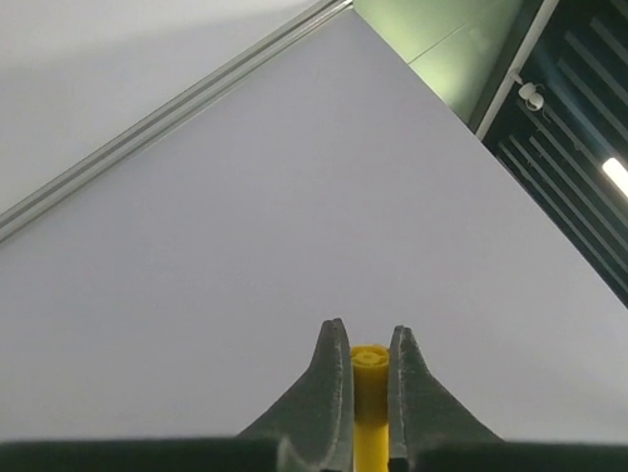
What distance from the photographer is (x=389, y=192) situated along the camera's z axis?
92.5cm

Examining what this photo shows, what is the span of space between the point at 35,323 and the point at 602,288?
925 millimetres

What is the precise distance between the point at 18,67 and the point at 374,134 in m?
0.52

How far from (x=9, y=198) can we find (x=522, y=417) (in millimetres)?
884

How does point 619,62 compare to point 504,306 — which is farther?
point 619,62

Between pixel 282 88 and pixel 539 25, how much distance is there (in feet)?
5.62

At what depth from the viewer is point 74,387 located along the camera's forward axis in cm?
88.0

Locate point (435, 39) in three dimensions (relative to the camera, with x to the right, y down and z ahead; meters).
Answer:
(0.467, -0.746, 2.048)

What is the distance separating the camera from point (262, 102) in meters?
0.98

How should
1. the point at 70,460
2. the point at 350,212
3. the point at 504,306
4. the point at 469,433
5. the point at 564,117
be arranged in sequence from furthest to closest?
the point at 564,117
the point at 350,212
the point at 504,306
the point at 469,433
the point at 70,460

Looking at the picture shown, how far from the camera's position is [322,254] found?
0.91m

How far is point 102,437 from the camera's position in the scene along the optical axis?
2.806ft

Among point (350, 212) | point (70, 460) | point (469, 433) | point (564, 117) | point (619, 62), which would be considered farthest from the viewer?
point (564, 117)

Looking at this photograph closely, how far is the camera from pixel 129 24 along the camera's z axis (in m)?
0.79

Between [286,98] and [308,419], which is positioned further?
[286,98]

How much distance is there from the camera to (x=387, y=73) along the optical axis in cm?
98.6

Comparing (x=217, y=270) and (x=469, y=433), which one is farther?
(x=217, y=270)

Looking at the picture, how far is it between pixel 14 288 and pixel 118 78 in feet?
1.24

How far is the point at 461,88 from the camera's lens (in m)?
2.66

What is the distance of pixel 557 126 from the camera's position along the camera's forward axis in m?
2.67

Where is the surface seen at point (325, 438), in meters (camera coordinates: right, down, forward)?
(0.002, 0.028, 0.073)

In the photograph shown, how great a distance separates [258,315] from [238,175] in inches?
9.63

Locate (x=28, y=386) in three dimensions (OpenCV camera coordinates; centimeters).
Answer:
(-44.0, 23.5, 88.4)
